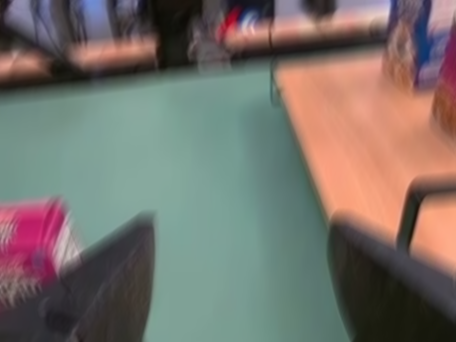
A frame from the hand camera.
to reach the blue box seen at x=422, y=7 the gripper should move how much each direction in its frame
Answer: Right: 204 mm, up: 50 mm and forward: 382 mm.
